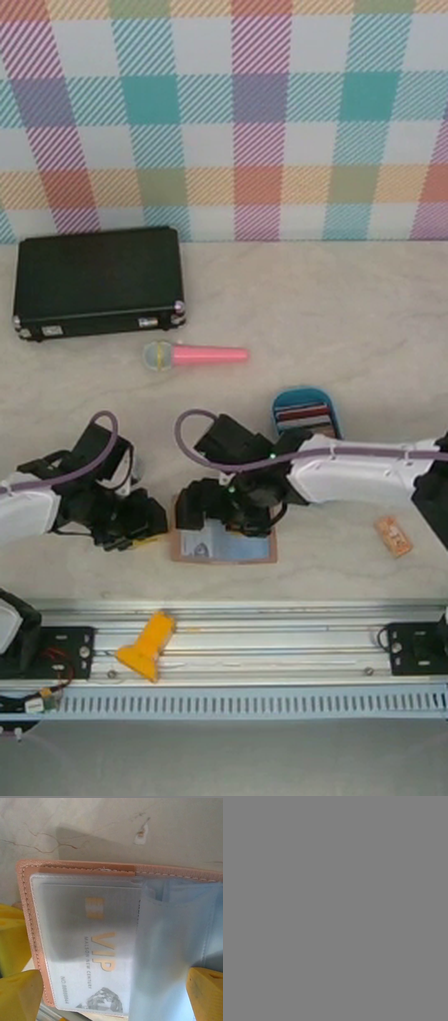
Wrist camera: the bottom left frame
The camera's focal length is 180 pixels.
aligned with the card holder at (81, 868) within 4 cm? No.
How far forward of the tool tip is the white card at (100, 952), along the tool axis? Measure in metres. 0.005 m.
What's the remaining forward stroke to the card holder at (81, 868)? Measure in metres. 0.011 m.
